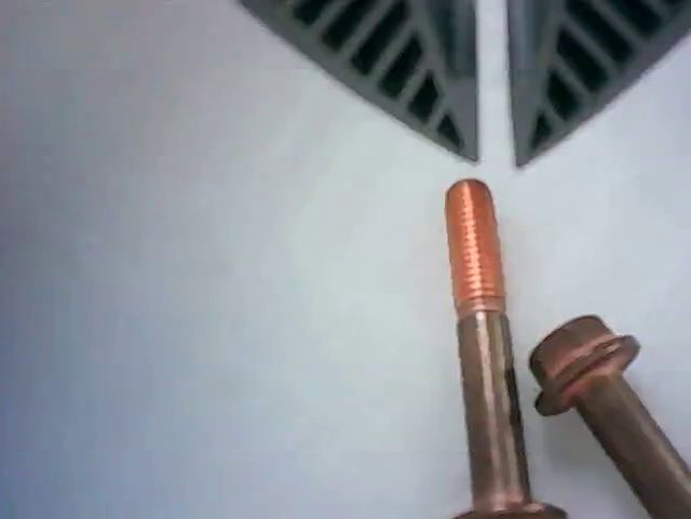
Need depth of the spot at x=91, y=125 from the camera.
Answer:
About 191mm from the camera.
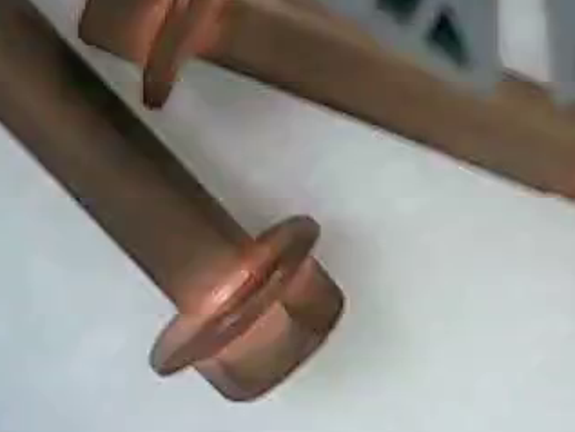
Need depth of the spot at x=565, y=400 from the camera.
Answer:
About 132mm from the camera.
